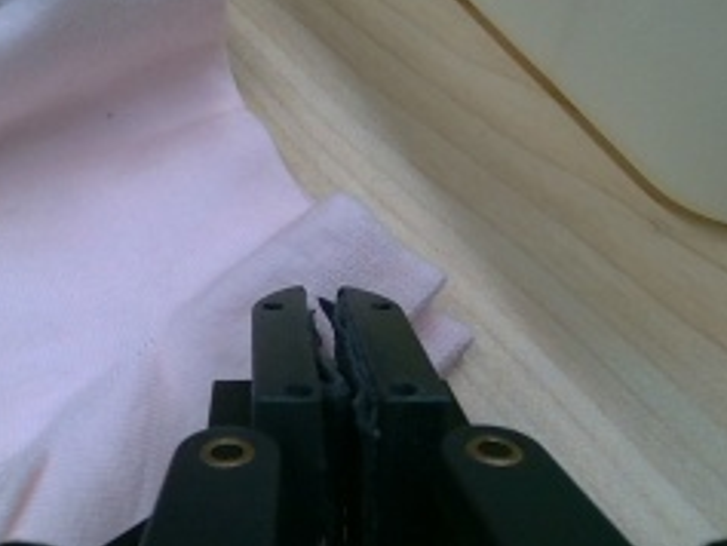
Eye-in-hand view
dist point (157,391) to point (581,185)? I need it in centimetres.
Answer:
9.9 centimetres.
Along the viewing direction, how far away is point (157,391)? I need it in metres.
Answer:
0.096 metres.
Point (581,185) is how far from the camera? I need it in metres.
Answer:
0.149 metres.
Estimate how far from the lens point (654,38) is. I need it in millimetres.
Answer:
129 millimetres.
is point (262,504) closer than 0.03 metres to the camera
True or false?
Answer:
False.
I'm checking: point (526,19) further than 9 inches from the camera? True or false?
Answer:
False.
